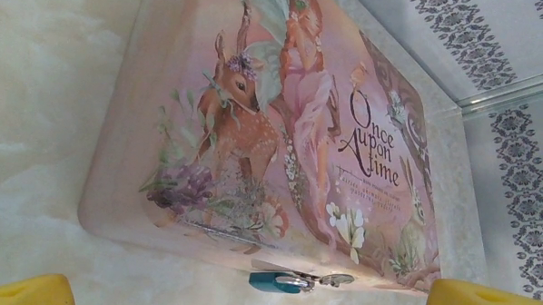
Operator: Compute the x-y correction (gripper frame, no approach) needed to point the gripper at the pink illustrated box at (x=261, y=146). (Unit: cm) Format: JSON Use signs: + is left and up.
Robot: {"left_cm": -0.6, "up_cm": 0.9}
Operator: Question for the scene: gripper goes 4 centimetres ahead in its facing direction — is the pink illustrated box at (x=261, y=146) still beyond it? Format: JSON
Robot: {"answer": true}
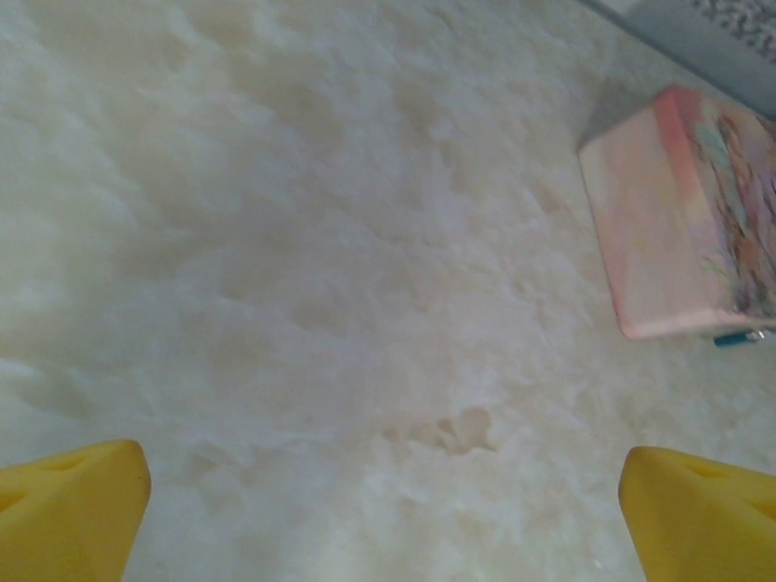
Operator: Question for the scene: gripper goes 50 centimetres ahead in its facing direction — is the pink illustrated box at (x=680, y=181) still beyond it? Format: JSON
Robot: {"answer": false}
